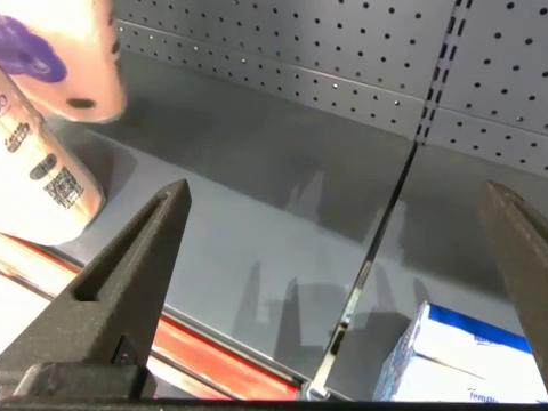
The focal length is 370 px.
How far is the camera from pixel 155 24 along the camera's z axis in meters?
0.504

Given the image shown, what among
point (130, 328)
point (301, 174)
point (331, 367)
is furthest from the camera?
point (301, 174)

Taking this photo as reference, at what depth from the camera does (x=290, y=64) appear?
0.447 meters

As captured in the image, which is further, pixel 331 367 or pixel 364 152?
pixel 364 152

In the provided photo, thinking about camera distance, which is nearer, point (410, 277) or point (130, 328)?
point (130, 328)

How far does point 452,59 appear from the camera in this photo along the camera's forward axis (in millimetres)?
354

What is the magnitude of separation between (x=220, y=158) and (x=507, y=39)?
306 mm

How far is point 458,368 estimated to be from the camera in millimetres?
146

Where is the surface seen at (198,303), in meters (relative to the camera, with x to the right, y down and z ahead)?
(-0.067, 0.087, 0.339)

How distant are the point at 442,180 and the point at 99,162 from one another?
37.8 cm

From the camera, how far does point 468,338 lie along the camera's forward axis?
0.497ft

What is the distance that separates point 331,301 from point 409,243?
9.4 cm

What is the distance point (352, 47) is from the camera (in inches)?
15.55

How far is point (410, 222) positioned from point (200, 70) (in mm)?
348

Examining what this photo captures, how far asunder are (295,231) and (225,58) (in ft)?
0.848

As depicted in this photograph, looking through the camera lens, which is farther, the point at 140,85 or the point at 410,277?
the point at 140,85

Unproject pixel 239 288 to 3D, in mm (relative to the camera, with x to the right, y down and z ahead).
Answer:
(-31, 75, 342)

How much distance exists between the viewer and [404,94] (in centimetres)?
40.0

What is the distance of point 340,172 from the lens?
1.320ft

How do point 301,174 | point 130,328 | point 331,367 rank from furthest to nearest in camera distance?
point 301,174, point 331,367, point 130,328

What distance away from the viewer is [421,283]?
1.067ft

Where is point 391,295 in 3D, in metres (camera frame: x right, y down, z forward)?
(0.104, 0.079, 0.323)

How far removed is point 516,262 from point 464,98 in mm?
330
